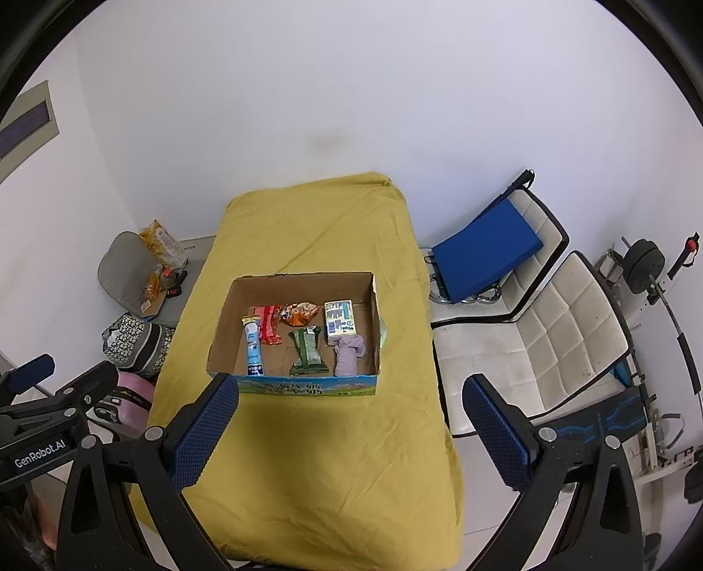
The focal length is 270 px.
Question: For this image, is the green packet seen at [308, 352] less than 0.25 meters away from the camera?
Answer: No

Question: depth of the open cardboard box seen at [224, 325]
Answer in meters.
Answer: About 0.559 meters

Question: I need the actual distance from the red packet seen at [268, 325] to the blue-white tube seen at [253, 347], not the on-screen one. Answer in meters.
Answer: About 0.069 meters

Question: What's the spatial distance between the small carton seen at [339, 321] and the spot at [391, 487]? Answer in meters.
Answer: About 0.361 meters

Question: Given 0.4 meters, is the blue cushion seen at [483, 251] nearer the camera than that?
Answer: No

